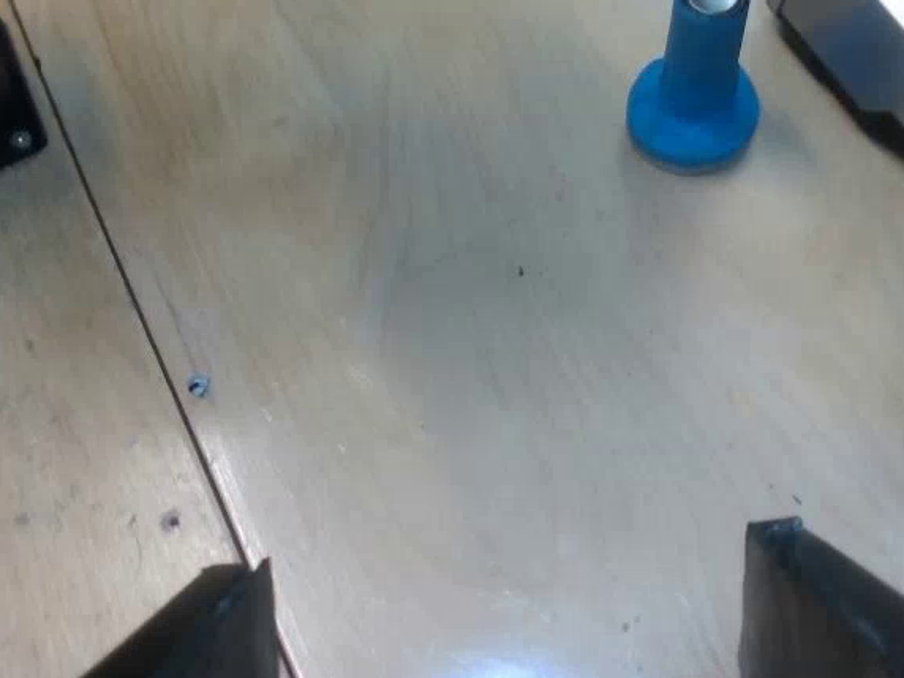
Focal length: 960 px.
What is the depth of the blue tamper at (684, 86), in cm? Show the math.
Actual size ≈ 4.6 cm
Endpoints: (631, 86), (753, 86)
Size in the image = 753 − 631 = 122 px
Depth = focal length × actual size / size in the image = 960 × 4.6 / 122 = 36.2 cm
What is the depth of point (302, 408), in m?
0.36
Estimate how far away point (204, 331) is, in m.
0.37
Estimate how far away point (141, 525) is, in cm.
34.3
